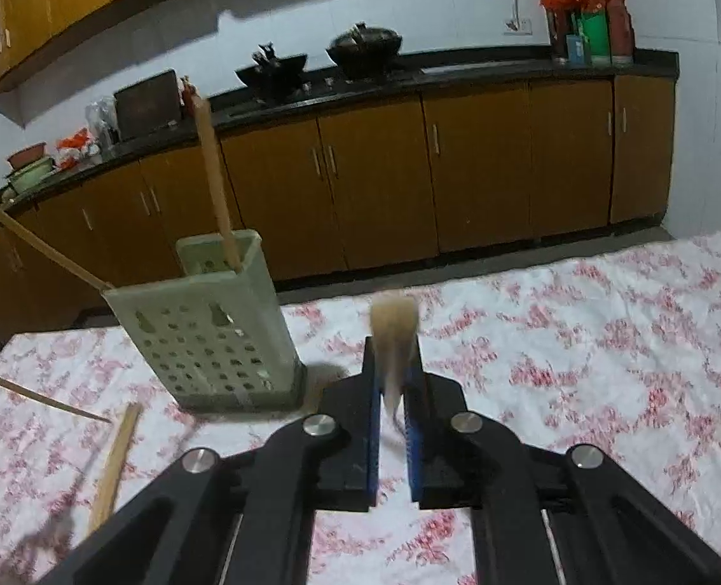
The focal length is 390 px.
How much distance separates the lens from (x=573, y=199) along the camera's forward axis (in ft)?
4.691

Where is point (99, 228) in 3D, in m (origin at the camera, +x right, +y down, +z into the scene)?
(-1.225, -0.259, 1.511)

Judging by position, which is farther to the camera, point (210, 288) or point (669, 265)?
point (669, 265)

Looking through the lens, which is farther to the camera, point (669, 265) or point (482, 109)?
point (482, 109)

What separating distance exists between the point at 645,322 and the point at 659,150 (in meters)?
1.548

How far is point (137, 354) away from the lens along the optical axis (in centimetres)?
42.4

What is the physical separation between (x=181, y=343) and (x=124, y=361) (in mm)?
206

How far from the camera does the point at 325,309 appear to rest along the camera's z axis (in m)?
0.440

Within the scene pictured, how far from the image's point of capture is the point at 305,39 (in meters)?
1.571

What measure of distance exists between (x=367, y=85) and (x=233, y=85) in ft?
2.689

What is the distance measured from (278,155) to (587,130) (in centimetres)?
121.1

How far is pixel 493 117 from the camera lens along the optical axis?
4.125 ft

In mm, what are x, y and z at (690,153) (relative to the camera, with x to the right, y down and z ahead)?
(1418, -565, 1155)

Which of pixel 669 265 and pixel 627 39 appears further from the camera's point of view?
pixel 627 39

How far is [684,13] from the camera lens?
0.847 m

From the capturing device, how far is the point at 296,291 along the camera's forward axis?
66.17 inches

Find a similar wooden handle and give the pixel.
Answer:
(393, 331)

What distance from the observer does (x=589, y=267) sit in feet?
1.345
